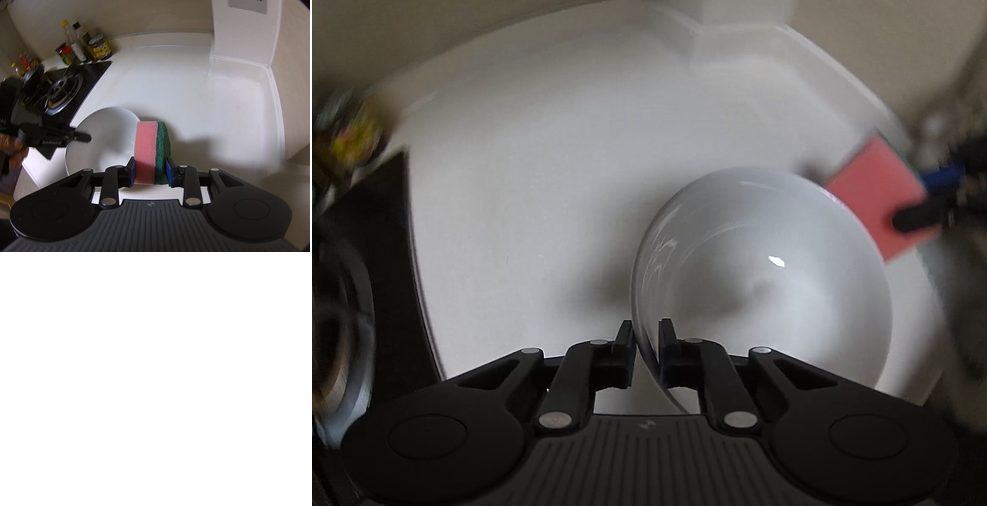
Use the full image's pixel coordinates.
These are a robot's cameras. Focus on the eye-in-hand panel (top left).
How far are the white desk seen at (174, 81) and the black gas hob seen at (64, 89) from each other?
Answer: Around 38.2 centimetres.
Let me know the depth of the pink-and-green rectangular sponge seen at (152, 145).
Answer: Close to 13.5 centimetres.
distance camera the white desk seen at (174, 81)
Answer: 35.3 centimetres, roughly.
Need to know the nearer one: the surface at (100, 126) or the black gas hob seen at (64, 89).
Answer: The surface at (100, 126) is closer.
depth of the surface at (273, 136)
Answer: The surface at (273, 136) sits about 19.1 centimetres away.
How far does the surface at (225, 116) lie from the point of view of this shot?
Answer: 27.5 centimetres.
What distance separates the surface at (227, 228) from the camera?
Answer: I'd estimate 3.9 centimetres.
Hey, which is nearer the camera, the surface at (46, 145) or the surface at (55, 100)?
Answer: The surface at (46, 145), I think.
